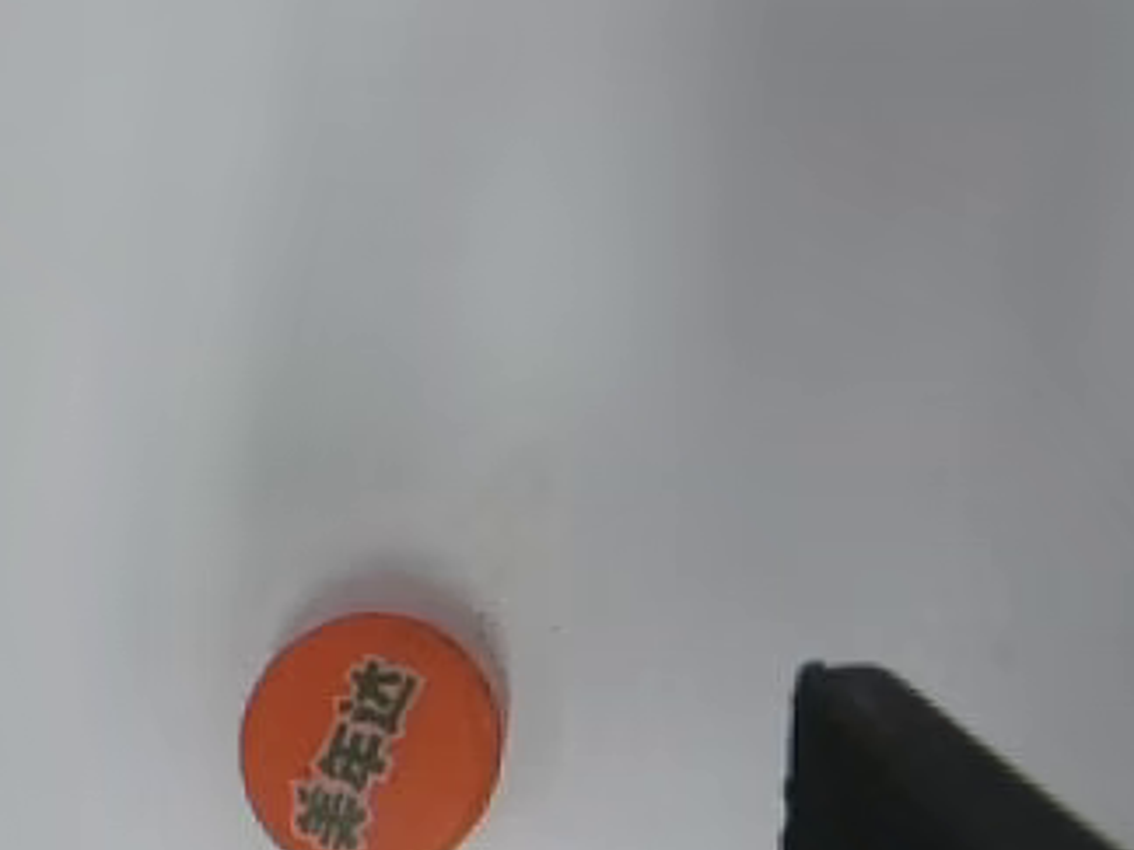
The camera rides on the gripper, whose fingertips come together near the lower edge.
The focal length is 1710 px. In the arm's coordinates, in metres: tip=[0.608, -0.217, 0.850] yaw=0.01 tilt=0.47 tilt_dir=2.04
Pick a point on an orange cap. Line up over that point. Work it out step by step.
Orange cap: at (369, 725)
Where the gripper would land: (468, 675)
Offset right in the image ≈ -0.011 m
Offset up in the image ≈ -0.005 m
Image right, in the arm's axes = (cos(yaw), sin(yaw)) = (cos(0.01), sin(0.01)) = (1.000, 0.010)
Image up, in the arm's axes = (-sin(yaw), cos(yaw)) = (-0.010, 1.000)
Move = offset right × image right + offset up × image up = -0.011 × (1.000, 0.010) + (-0.005) × (-0.010, 1.000) = (-0.011, -0.005) m
New position = tip + move = (0.608, -0.217) + (-0.011, -0.005) = (0.597, -0.222) m
Distance to move = √((-0.011)² + (-0.005)²) = 0.012 m
Lined up to begin with (within 0.02 m)? 0.012 < 0.02, so yes
